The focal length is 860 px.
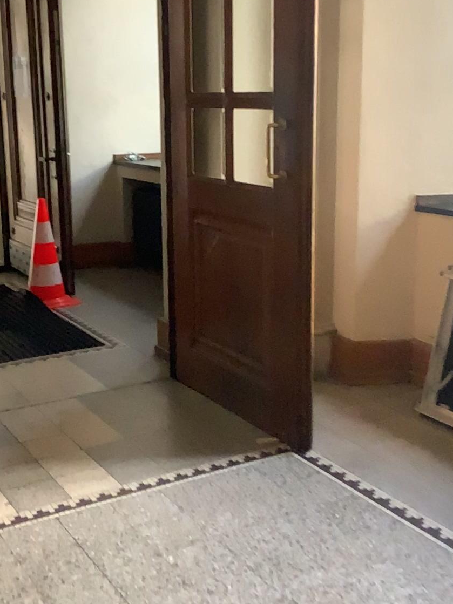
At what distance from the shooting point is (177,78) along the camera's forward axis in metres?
4.15

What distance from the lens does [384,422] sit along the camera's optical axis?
12.5ft

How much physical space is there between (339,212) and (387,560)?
2.04 m

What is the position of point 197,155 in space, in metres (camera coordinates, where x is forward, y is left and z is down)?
(4.16, 0.14, -0.71)

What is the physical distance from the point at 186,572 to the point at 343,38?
2633 mm

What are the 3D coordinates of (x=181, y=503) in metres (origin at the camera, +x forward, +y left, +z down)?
(3.08, 0.16, 0.72)

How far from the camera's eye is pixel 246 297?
3.78 m

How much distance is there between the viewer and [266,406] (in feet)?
12.1

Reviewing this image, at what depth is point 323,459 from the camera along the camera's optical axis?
3449 millimetres

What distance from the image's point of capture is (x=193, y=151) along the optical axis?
13.7 ft

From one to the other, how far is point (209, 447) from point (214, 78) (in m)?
1.71

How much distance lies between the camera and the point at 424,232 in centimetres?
415

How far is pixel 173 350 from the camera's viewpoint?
4.34 metres

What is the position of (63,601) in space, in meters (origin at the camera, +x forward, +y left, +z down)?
(2.50, 0.47, 0.86)

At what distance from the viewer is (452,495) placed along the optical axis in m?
3.15
